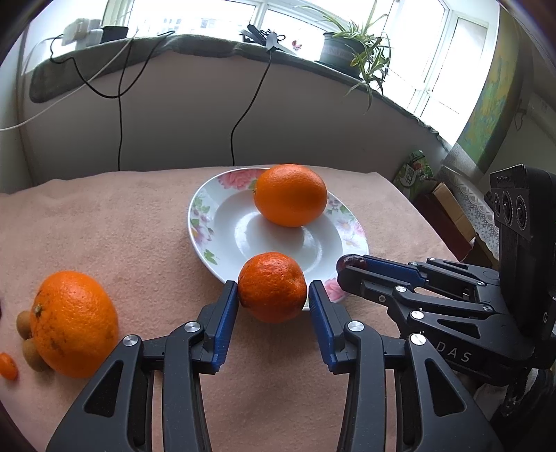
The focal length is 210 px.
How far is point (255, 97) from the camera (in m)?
0.352
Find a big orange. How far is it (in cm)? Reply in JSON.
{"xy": [290, 193], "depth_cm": 19.1}
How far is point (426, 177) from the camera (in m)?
0.638
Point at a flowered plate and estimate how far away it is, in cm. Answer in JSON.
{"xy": [228, 231], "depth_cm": 19.9}
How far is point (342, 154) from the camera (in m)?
0.553
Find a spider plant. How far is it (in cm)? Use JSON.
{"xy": [373, 62], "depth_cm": 28.7}
